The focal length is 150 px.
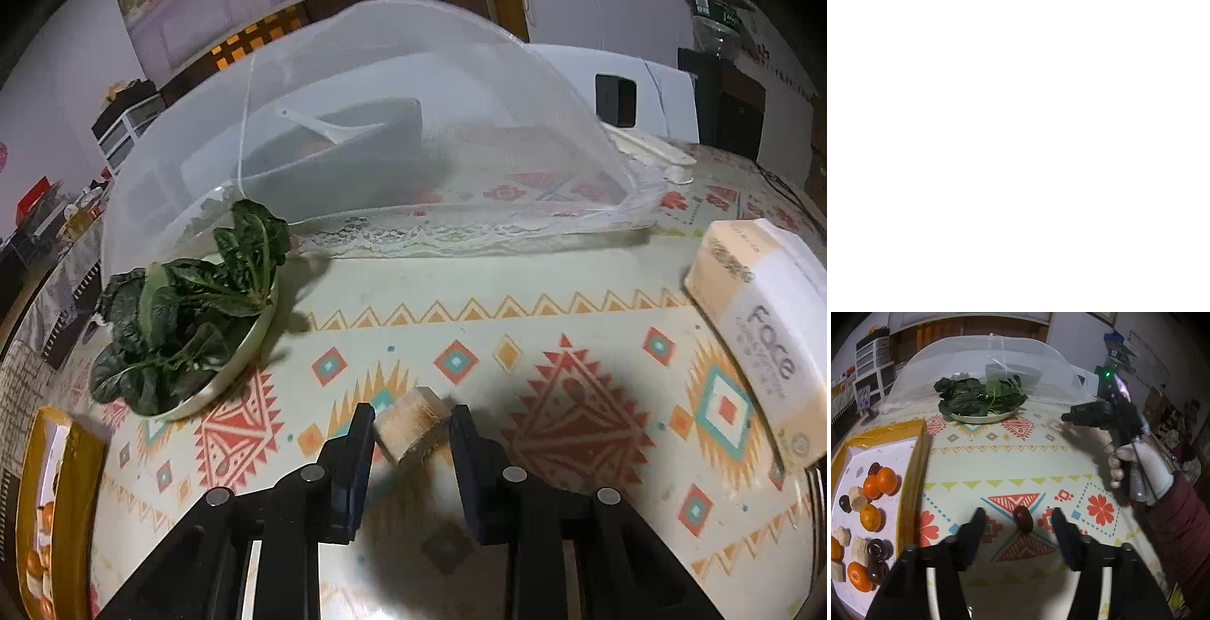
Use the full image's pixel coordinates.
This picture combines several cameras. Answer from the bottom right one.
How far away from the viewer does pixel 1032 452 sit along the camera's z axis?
0.786 feet

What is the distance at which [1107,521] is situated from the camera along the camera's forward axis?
0.574 ft

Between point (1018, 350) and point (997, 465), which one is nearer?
point (997, 465)

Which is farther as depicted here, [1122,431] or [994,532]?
[1122,431]

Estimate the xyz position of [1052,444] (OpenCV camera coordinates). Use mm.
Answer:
(62, -54, 265)

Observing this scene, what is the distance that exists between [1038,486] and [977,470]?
87 mm

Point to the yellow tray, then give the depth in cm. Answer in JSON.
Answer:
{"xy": [912, 463], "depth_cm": 14.0}

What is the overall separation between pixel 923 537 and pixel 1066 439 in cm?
29.5

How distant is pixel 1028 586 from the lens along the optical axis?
0.371 feet

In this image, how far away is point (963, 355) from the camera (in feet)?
1.127

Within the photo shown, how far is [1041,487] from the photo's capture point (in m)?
0.197

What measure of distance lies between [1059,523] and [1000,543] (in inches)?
2.85

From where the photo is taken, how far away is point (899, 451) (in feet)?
0.618

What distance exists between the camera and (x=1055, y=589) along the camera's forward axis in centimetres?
11.3

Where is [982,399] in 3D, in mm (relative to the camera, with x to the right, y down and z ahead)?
(-72, -143, 252)

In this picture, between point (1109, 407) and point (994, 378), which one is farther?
point (994, 378)

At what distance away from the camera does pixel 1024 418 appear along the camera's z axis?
1.020 ft

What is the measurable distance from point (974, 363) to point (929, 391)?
183 millimetres
